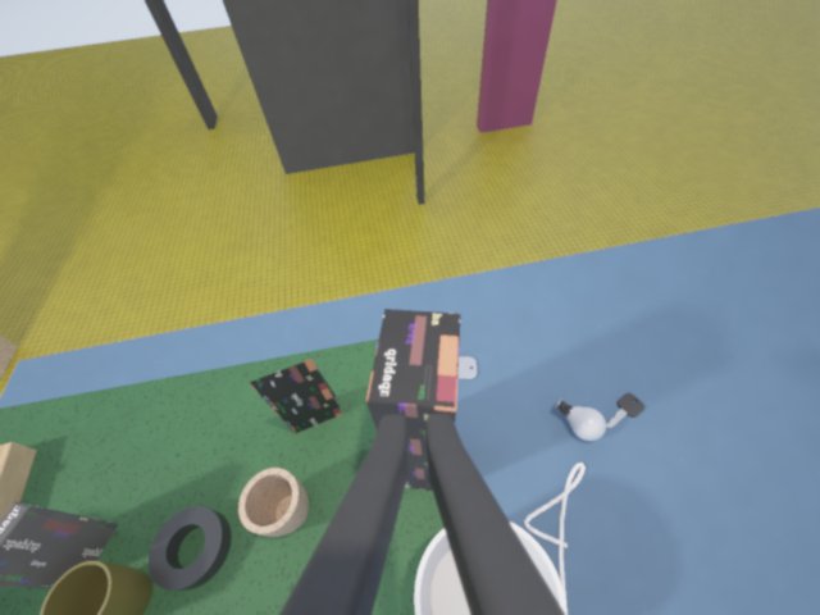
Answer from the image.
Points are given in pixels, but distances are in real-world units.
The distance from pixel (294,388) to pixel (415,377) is 16.5 cm.
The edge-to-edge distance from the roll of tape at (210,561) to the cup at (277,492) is 3.2 cm.
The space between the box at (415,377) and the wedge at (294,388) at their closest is 6.9 cm.
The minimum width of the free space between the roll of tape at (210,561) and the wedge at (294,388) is 9.1 cm.
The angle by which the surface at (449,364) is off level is 0°.
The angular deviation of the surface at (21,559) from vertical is 0°.
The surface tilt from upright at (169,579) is 90°.
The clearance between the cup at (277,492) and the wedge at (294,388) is 4.8 cm.
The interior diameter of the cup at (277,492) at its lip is 3.8 cm.
